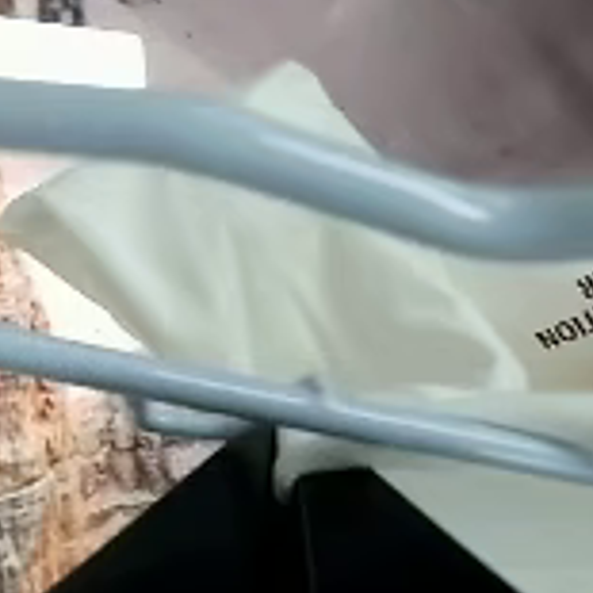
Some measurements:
Say the depth of the spot at pixel (17, 55).
=> 43.7 centimetres.
Is the spot at pixel (579, 101) less than 54 centimetres away from where the picture was taken? Write 1 for yes and 0 for no.
=> 0
So how far away from us is the spot at pixel (258, 43) in this picture?
=> 53.4 centimetres.
If I'm looking through this camera, how far away is the spot at pixel (395, 40)?
=> 60.1 centimetres.
Tell me the distance between the camera and the spot at pixel (571, 151).
=> 69.1 centimetres.
Estimate depth: the spot at pixel (438, 86).
=> 61.8 centimetres.
What's the range from the camera to the spot at pixel (541, 86)?
=> 68.0 centimetres.
